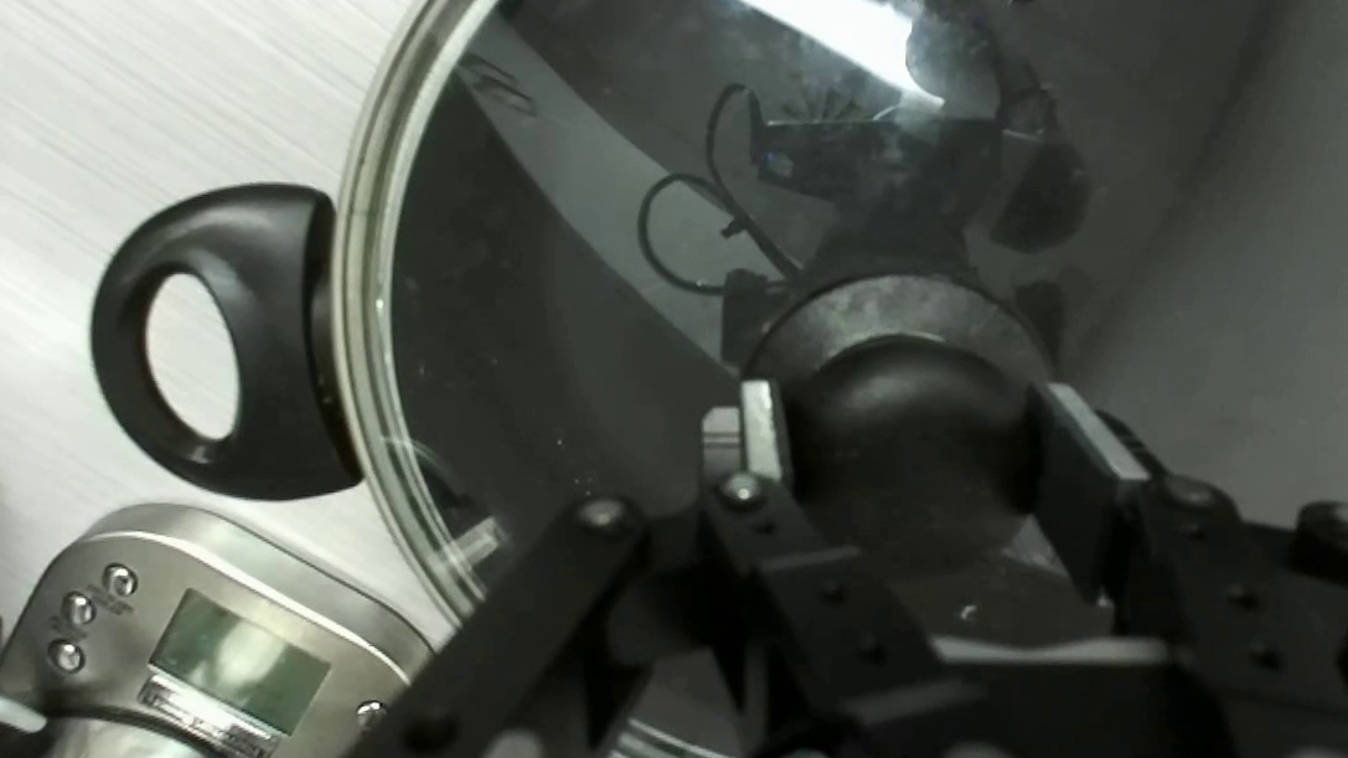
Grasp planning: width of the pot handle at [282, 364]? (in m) 0.059 m
